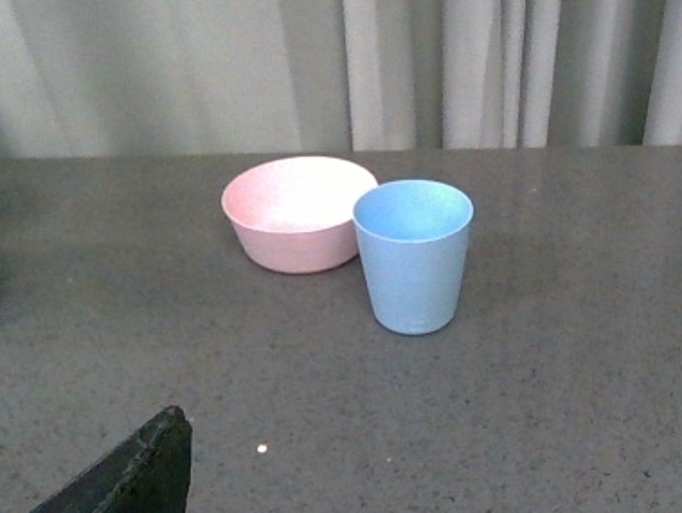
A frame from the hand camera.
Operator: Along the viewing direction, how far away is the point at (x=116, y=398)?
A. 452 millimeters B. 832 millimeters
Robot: A. 452 millimeters
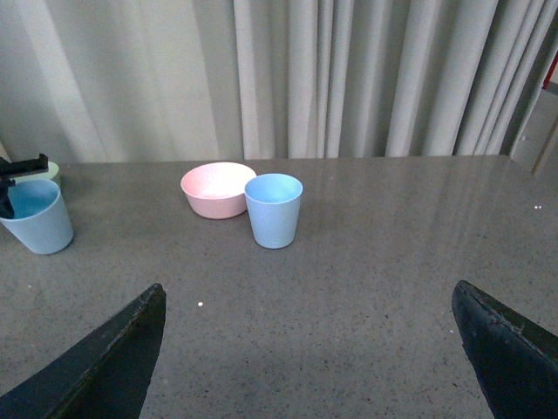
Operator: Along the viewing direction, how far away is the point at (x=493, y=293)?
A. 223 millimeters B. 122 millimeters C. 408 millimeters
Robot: C. 408 millimeters
